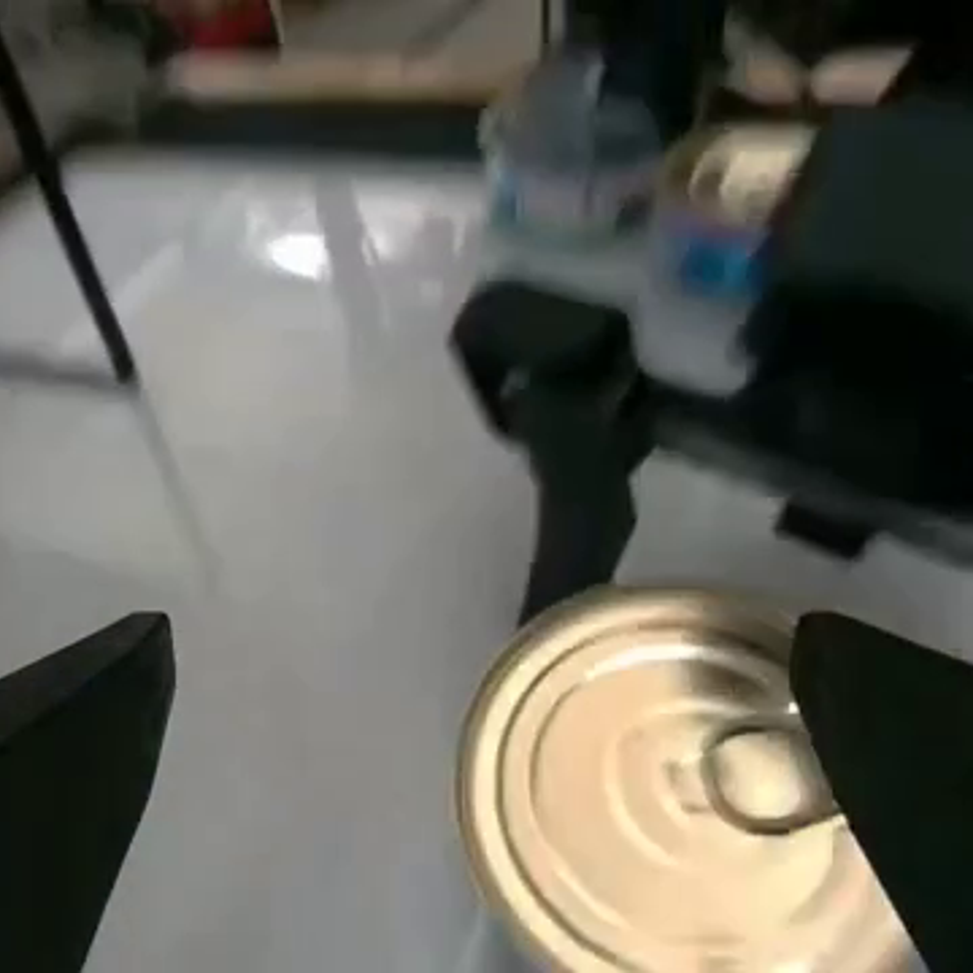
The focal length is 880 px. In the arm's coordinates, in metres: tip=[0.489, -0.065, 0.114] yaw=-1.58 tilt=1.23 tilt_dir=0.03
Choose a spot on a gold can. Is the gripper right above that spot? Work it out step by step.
Gold can: at (631, 882)
Where the gripper would land: (501, 891)
Gap right in the picture ≈ 0.022 m
Gap up in the picture ≈ 0.001 m
Picture right, in the arm's axes = (cos(yaw), sin(yaw)) = (cos(-1.58), sin(-1.58)) = (-0.009, -1.000)
Picture up, in the arm's axes = (-sin(yaw), cos(yaw)) = (1.000, -0.009)
Move = gap right · picture right + gap up · picture up = 0.022 · (-0.009, -1.000) + 0.001 · (1.000, -0.009) = (0.001, -0.022) m
Target = tip + move = (0.489, -0.065) + (0.001, -0.022) = (0.490, -0.087) m
Distance to move = √(0.001² + (-0.022)²) = 0.022 m
Lined up (within 0.02 m)? 0.022 ≥ 0.02, so no
